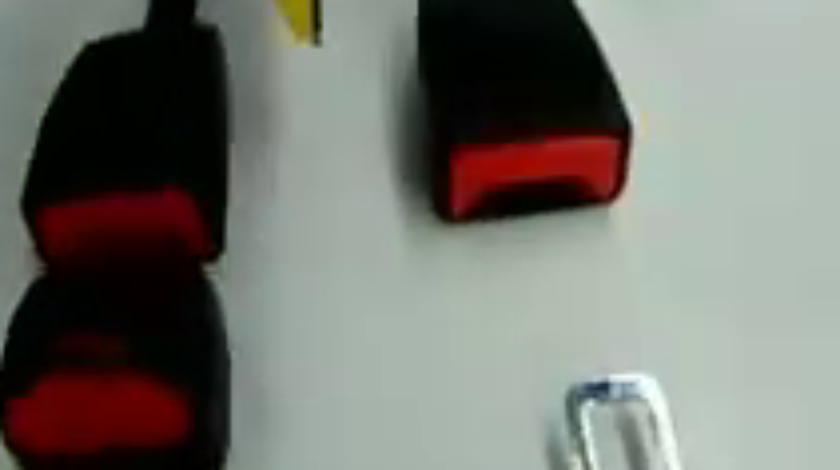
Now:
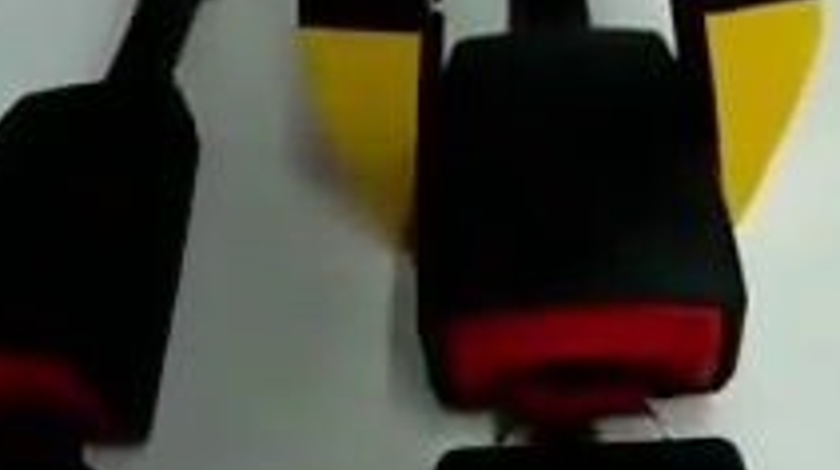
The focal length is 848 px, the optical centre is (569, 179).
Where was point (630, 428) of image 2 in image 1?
[561, 211]
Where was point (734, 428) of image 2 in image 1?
[629, 210]
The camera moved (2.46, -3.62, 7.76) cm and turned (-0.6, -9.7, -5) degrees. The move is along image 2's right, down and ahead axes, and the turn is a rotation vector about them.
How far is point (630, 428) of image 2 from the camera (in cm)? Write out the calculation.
Same point in image 1: (561, 211)
Lens distortion: small
Without the rotation = (561, 211) rotated by (0.6, 9.7, 5) degrees = (703, 208)
Shift in y = 208 - 428 = -220 px
Pixels from centre = 208 - 179 = 29 px
Depth = (focal length * move down - pixels from centre * move ahead) / shift = (848 * (-3.62) - 29 * 7.76) / (-220) = (-3069.76 - 225.04) / (-220) = -3294.8 / (-220) = 15.0 cm
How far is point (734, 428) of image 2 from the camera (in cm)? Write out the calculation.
Same point in image 1: (629, 210)
Lens distortion: too large to triangulate
Estimated depth ≈ 14.9 cm
